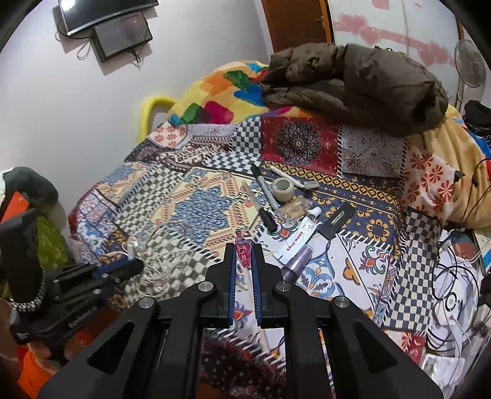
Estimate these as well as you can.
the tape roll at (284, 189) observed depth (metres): 0.320
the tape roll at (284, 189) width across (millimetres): 36
